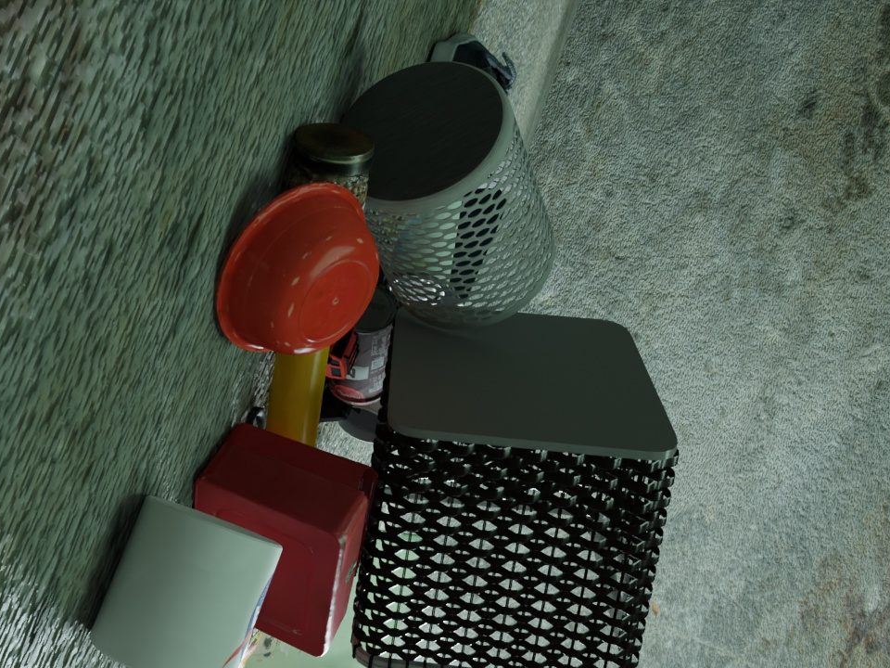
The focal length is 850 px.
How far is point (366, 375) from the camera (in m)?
1.02
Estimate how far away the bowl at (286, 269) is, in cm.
56.6
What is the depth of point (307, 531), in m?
0.62
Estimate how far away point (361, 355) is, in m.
0.84
